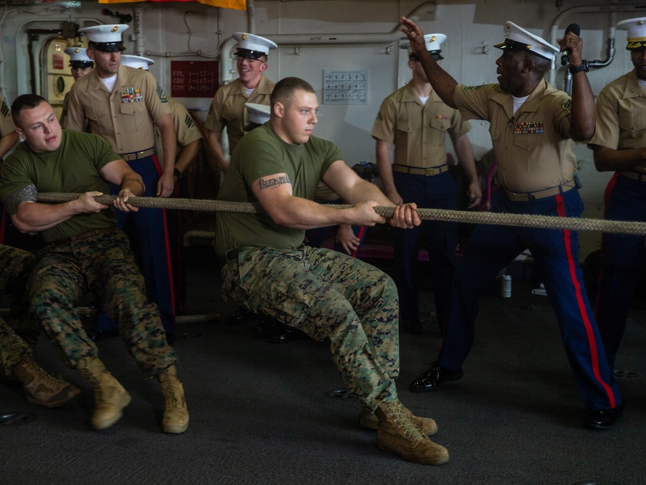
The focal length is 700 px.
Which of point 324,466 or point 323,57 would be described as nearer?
point 324,466

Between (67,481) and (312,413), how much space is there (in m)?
1.07

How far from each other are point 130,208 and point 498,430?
1924 mm

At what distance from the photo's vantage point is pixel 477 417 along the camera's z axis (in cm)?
309

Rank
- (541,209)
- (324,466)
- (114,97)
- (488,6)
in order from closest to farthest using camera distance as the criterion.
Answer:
1. (324,466)
2. (541,209)
3. (114,97)
4. (488,6)

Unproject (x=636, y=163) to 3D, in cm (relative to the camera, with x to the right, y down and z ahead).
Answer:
(139, -35, 307)

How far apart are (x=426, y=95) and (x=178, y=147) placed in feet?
6.96

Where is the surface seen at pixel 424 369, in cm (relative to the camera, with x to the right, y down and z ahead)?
(54, 68, 372)

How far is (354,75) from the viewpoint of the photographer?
19.7ft

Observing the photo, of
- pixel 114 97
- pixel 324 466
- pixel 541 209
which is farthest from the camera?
pixel 114 97

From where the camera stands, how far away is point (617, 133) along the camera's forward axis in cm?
325

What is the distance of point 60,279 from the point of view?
309cm

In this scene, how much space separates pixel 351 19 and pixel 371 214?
11.8ft

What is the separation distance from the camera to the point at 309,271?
2911 mm

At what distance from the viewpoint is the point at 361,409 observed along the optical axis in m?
3.13

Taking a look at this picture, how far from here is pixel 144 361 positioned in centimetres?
300

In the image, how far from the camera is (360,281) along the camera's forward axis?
2.91m

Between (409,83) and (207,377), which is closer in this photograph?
(207,377)

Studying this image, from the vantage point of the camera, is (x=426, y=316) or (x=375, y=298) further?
(x=426, y=316)

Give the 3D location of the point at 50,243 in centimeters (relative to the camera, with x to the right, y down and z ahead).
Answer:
(-133, 1, 343)

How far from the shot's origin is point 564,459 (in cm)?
268

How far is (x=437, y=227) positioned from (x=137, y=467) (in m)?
2.30

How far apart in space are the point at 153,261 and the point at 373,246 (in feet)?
7.20
